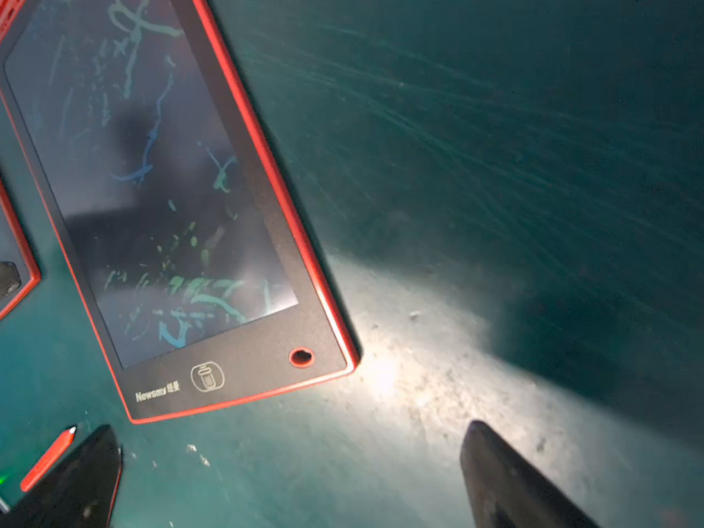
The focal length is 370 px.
Distance of the spot at pixel 295,224 from the lens, in meters? Answer in JSON.
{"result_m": 0.135}
Say whether the spot at pixel 543,293 is located less than 0.2 meters from the camera that shot this. Answer in JSON.
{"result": true}
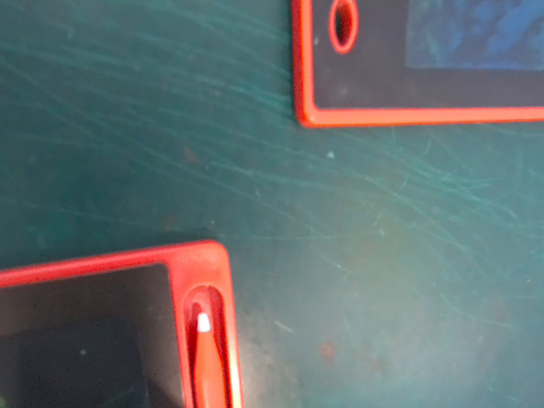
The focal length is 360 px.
Distance of the spot at pixel 119,79 from the lens, in meters? Answer in JSON.
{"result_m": 0.076}
Say whether the spot at pixel 535,222 is located less than 0.31 meters from the camera that shot this. Answer in JSON.
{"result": true}
